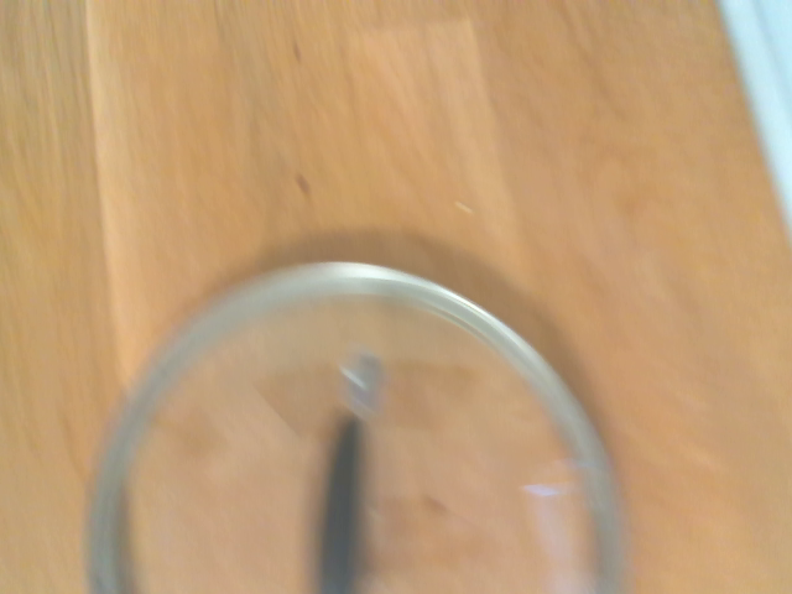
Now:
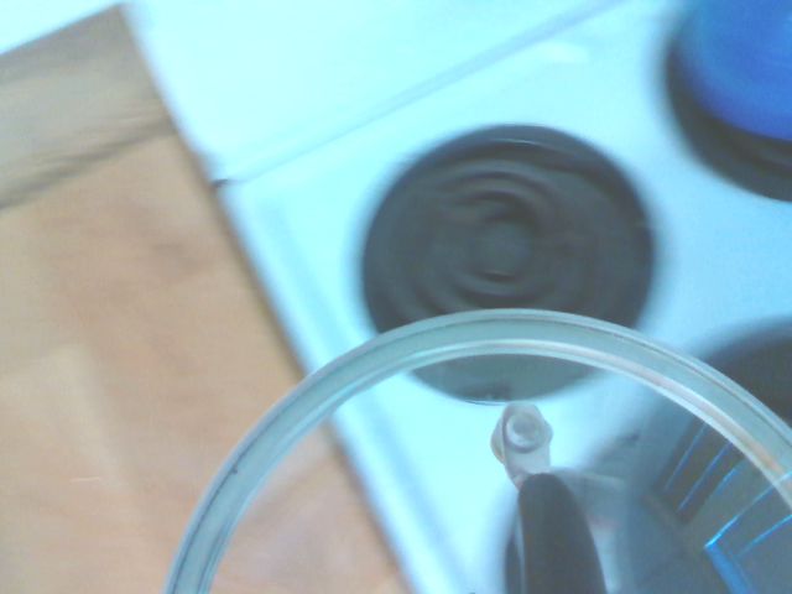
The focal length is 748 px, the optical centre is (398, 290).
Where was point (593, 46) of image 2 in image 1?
out of view
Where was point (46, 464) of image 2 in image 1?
[387, 165]
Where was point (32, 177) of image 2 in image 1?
out of view
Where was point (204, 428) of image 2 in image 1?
[609, 194]
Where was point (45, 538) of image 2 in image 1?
[366, 260]
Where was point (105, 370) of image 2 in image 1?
[490, 70]
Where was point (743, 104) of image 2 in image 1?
out of view
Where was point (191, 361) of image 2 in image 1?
[608, 98]
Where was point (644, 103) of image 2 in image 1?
out of view
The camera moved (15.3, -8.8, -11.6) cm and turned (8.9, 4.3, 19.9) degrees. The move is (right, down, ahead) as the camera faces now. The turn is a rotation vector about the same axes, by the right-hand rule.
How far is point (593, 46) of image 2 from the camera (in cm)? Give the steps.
In image 1: out of view, so can't triangulate
Depth ≈ 49.7 cm
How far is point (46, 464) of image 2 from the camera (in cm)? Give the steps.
In image 1: (387, 165)
Lens distortion: small
Without the rotation = (387, 165) rotated by (-8.9, -4.3, -19.9) degrees = (310, 300)
Parallax in x = 310 - 46 = 264 px
Pixels from centre = 310 - 398 = -88 px
Depth = (focal length · move right - pixels from centre · move ahead) / parallax = (748 · 15.3 - (-88) · (-11.6)) / 264 = (11444.4 - 1020.8) / 264 = 10423.6 / 264 = 39.5 cm
